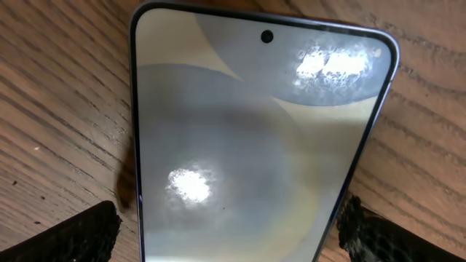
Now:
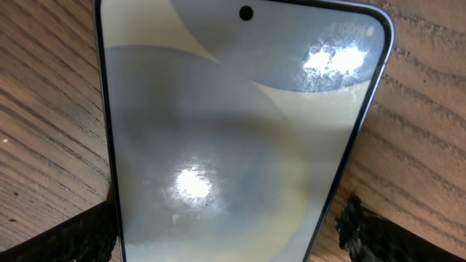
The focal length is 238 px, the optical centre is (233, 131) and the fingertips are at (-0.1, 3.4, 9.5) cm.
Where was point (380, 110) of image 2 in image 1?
[385, 121]
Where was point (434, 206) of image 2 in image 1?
[435, 210]
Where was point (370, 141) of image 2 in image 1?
[376, 150]
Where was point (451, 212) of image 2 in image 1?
[451, 216]
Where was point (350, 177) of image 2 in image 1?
[356, 182]
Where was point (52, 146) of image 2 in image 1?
[79, 154]
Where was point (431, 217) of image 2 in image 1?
[432, 220]
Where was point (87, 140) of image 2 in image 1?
[112, 148]
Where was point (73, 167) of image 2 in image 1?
[98, 173]
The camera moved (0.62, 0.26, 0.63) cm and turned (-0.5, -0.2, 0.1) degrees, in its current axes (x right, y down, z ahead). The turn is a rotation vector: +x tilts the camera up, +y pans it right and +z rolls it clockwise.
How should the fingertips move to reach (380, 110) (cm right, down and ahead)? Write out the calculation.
Match in image 1: (385, 121)
Lens distortion: small
Corrected for the turn = (385, 121) rotated by (0.5, 0.2, -0.1) degrees = (386, 119)
Shift in y = 119 − 110 = 9 px, too small to triangulate
Depth ≈ 7.8 cm
Right of the camera = (x − centre x) × depth ÷ focal length = (380 − 233) × 7.8 ÷ 238 = 4.8 cm
Down from the camera = (y − centre y) × depth ÷ focal length = (110 − 131) × 7.8 ÷ 238 = -0.7 cm
Offset = (right, down, depth) − fingertips = (4.8, -0.7, 7.8) − (-0.1, 3.4, 9.5) = (4.9, -4.1, -1.7) cm
Between the fingers? no
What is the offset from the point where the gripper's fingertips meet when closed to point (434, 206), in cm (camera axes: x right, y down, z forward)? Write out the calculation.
Match in image 1: (435, 210)
Lens distortion: small
Corrected for the turn = (435, 210) rotated by (0.5, 0.2, -0.1) degrees = (436, 208)
Shift in x = 436 − 434 = 2 px, too small to triangulate
Depth ≈ 9.4 cm
Right of the camera = (x − centre x) × depth ÷ focal length = (434 − 233) × 9.4 ÷ 238 = 7.9 cm
Down from the camera = (y − centre y) × depth ÷ focal length = (206 − 131) × 9.4 ÷ 238 = 3.0 cm
Offset = (right, down, depth) − fingertips = (7.9, 3.0, 9.4) − (-0.1, 3.4, 9.5) = (8.0, -0.4, -0.1) cm
Between the fingers? no
